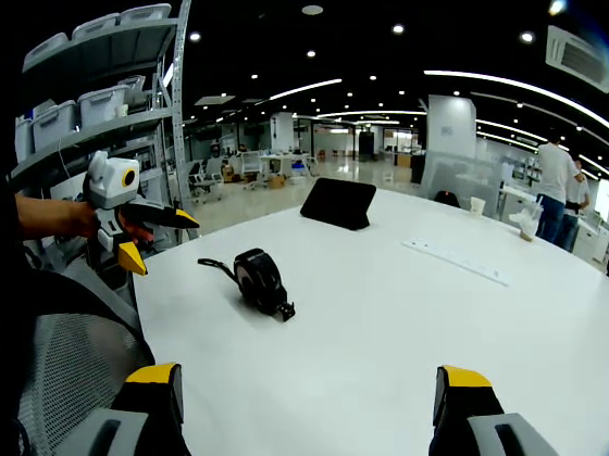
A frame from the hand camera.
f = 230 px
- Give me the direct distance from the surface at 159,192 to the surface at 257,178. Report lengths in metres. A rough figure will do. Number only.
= 3.79
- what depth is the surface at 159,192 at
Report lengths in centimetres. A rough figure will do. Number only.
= 110
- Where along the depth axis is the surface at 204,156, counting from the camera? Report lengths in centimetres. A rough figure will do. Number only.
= 513
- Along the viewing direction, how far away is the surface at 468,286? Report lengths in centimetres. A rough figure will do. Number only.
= 35
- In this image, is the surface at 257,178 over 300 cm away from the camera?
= yes
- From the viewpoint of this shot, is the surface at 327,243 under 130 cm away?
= yes
